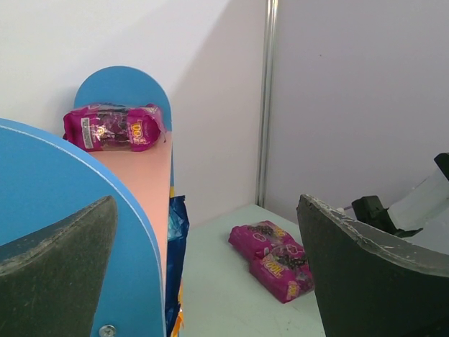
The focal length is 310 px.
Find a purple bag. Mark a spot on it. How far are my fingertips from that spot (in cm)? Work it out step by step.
Where the fingertips would meet: at (206, 202), depth ≈ 14.9 cm
Purple bag: at (106, 127), depth ≈ 51.5 cm
Forward = object depth - fingertip depth = 51.5 - 14.9 = 36.6 cm
Right of the fingertips ≈ -17.2 cm
Down from the fingertips ≈ -8.0 cm
Total distance = √(forward² + right² + down²) = √(36.6² + (-17.2)² + (-8.0)²) = 41.2 cm
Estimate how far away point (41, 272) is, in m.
0.08
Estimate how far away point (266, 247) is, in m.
0.85
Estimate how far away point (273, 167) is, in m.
1.17
